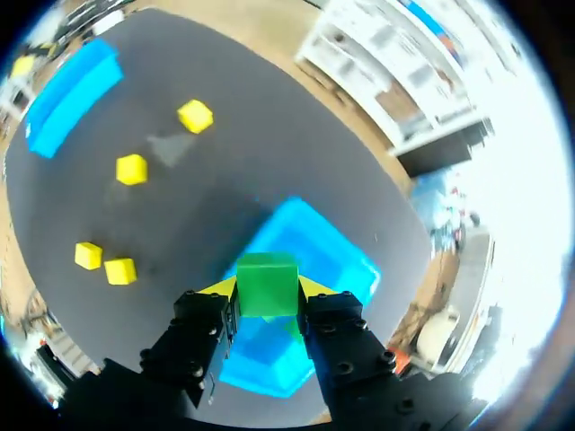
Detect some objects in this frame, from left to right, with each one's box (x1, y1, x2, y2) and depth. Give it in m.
- yellow cube: [116, 154, 147, 186], 0.184 m
- yellow cube: [177, 100, 213, 134], 0.215 m
- blue tray: [220, 198, 381, 398], 0.225 m

